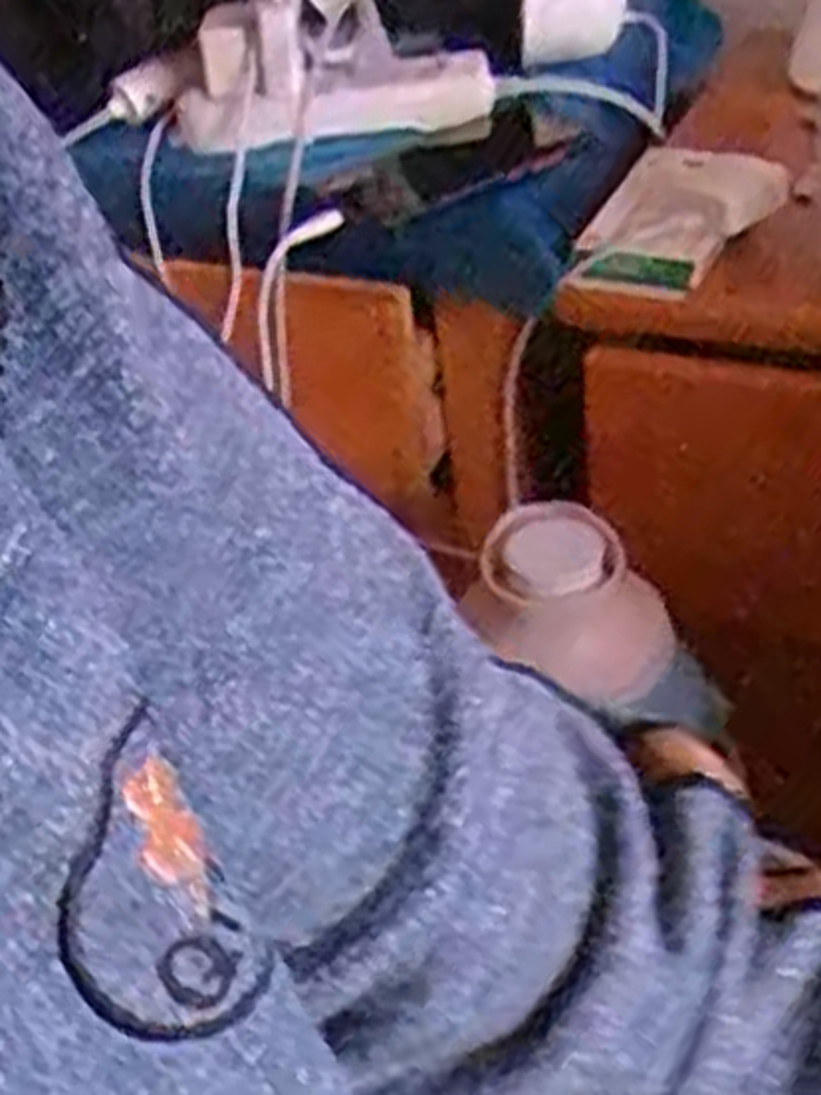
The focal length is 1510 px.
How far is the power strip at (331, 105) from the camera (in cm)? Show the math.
Endpoints: (176, 118), (495, 88)
Real size ≈ 20.2 cm
Size in the image = √((495 − 176)² + (118 − 88)²) = 320 px
Depth = focal length × real size ÷ size in the image = 1510 × 20.2 ÷ 320 = 95.3 cm
